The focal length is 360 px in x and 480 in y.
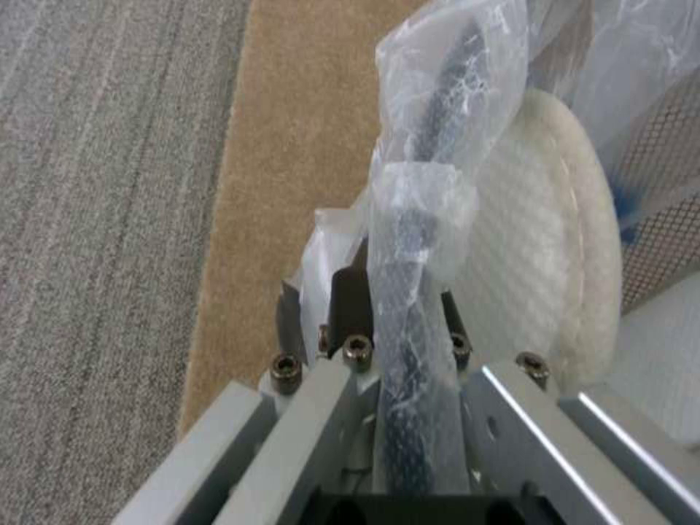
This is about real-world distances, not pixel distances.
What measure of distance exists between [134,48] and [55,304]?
0.29 m

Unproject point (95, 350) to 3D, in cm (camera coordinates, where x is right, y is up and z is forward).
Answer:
(-26.2, -6.8, 36.0)

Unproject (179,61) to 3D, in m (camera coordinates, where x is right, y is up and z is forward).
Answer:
(-0.243, 0.215, 0.503)

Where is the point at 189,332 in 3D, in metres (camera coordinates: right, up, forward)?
(-0.172, -0.057, 0.380)

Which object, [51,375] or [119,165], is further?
[119,165]

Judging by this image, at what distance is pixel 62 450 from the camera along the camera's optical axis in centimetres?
32.8

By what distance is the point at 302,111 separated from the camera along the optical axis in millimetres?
502

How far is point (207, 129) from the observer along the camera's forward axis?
47.2 centimetres

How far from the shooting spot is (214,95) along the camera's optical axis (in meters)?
0.49

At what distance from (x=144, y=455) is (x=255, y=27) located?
466mm

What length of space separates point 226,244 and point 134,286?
103 millimetres

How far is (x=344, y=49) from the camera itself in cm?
55.9

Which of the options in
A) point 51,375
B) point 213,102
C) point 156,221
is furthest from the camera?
point 213,102

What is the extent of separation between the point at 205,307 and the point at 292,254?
106 mm

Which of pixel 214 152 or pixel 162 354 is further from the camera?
pixel 214 152

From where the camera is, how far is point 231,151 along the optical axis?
0.46m

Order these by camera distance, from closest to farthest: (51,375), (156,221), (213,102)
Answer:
1. (51,375)
2. (156,221)
3. (213,102)

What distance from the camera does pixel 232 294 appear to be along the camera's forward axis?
39.7 cm

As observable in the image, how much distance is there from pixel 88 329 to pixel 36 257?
0.09 metres

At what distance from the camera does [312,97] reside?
515 mm

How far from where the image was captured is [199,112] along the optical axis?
0.48 m

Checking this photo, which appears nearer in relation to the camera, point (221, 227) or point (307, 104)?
point (221, 227)

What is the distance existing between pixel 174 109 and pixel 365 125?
26.1 centimetres
